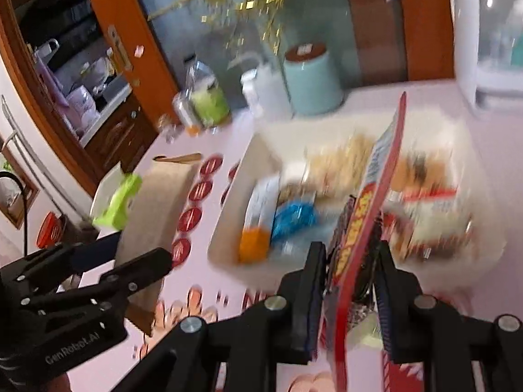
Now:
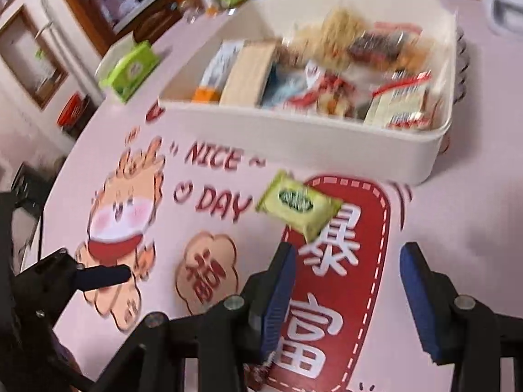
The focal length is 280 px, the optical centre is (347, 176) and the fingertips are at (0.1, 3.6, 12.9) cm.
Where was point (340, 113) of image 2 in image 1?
[406, 249]
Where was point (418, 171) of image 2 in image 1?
[481, 277]
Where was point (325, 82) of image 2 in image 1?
[380, 221]
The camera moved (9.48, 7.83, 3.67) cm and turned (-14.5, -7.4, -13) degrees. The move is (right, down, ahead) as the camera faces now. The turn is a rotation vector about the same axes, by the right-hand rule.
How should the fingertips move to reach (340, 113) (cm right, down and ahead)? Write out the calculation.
Match in image 1: (406, 249)
Lens distortion: small
Corrected for the turn = (406, 249) rotated by (14.5, 7.4, 13) degrees = (432, 193)
Parallax in x = 432 − 340 = 92 px
Pixels from centre = 432 − 347 = 85 px
Depth = (focal length × move right − pixels from centre × move ahead) ÷ parallax = (280 × 9.48 − 85 × 3.67) ÷ 92 = (2654.4 − 311.95) ÷ 92 = 2342.45 ÷ 92 = 25.5 cm
Right of the camera = (x − centre x) × depth ÷ focal length = (340 − 347) × 25.5 ÷ 280 = -0.6 cm
Down from the camera = (y − centre y) × depth ÷ focal length = (113 − 176) × 25.5 ÷ 280 = -5.7 cm
Offset = (right, down, depth) − fingertips = (-0.6, -5.7, 25.5) − (0.1, 3.6, 12.9) = (-0.7, -9.3, 12.6) cm
Is that point where the fingertips would close? no
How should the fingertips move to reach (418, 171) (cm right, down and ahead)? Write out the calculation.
Match in image 1: (481, 277)
Lens distortion: too large to triangulate
Estimated depth ≈ 23.1 cm
Right of the camera = (x − centre x) × depth ÷ focal length = (418 − 347) × 23.1 ÷ 280 = 5.9 cm
Down from the camera = (y − centre y) × depth ÷ focal length = (171 − 176) × 23.1 ÷ 280 = -0.4 cm
Offset = (right, down, depth) − fingertips = (5.9, -0.4, 23.1) − (0.1, 3.6, 12.9) = (5.8, -4.0, 10.2) cm
Is that point where the fingertips would close? no
